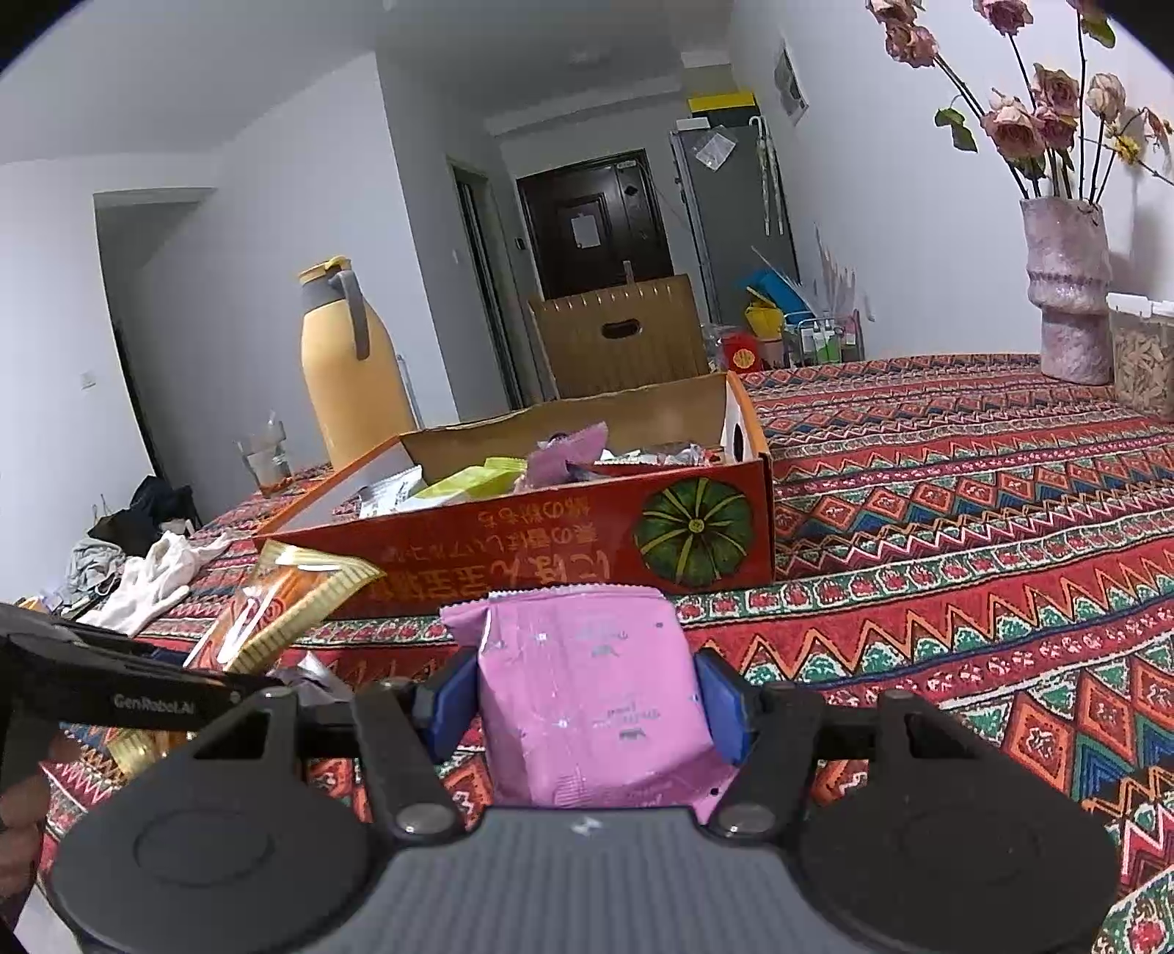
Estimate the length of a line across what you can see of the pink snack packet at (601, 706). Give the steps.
Real size ≈ 5.1 cm
Edges: (486, 740), (696, 679)
Apparent size = sqrt((696 - 486)^2 + (740 - 679)^2) = 219 px
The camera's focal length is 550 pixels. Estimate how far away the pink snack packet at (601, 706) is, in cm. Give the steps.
Depth = focal length * real size / apparent size = 550 * 5.1 / 219 = 12.8 cm
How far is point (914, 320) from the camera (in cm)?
128.0
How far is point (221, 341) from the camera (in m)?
2.868
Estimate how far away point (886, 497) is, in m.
0.325
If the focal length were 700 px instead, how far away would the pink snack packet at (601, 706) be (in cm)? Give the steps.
Depth = focal length * real size / apparent size = 700 * 5.1 / 219 = 16.3 cm
